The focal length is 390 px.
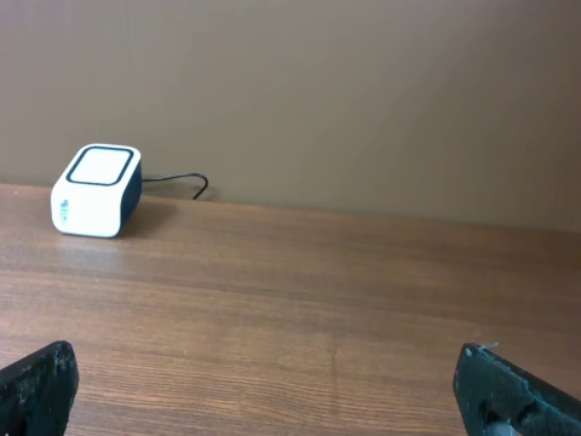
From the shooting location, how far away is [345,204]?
655 millimetres

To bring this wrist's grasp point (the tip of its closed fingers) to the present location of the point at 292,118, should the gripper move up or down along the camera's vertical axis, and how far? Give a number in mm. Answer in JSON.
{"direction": "up", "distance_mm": 185}

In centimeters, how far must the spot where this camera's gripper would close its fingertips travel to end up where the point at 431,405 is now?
27.9

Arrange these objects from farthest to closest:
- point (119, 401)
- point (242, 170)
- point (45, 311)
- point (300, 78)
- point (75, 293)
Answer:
point (242, 170)
point (300, 78)
point (75, 293)
point (45, 311)
point (119, 401)

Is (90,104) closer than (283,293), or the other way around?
(283,293)

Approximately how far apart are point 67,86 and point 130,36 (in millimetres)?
125

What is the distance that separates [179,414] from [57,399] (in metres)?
0.23

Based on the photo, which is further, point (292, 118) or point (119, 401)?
point (292, 118)

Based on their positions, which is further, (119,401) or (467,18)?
(467,18)

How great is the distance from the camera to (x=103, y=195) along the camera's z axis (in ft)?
1.55

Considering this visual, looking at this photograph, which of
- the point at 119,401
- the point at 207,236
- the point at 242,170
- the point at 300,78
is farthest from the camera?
the point at 242,170

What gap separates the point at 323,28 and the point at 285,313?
0.39 m

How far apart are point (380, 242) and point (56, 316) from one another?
16.21 inches

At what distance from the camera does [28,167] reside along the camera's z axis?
0.61 m

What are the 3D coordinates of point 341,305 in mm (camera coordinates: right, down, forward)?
(54, 94, 423)

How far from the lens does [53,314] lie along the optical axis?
0.35 meters

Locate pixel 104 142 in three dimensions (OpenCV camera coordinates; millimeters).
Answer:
(-294, -120, 601)

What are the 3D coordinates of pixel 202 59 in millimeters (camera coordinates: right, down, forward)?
(-127, -227, 556)

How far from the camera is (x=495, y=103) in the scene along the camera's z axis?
0.59 metres

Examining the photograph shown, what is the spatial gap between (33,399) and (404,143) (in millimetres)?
605

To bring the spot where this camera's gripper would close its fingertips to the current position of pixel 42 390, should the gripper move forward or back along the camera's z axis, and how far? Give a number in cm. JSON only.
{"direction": "back", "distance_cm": 1.7}

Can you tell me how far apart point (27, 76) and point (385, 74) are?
0.53 m

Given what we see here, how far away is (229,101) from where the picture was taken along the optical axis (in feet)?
1.90

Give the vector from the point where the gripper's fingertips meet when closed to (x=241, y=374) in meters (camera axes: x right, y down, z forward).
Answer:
(-0.035, 0.095, 0.228)

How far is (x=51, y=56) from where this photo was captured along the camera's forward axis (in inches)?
21.51

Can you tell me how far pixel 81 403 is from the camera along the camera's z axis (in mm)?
277

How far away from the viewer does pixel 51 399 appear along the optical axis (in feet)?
0.27
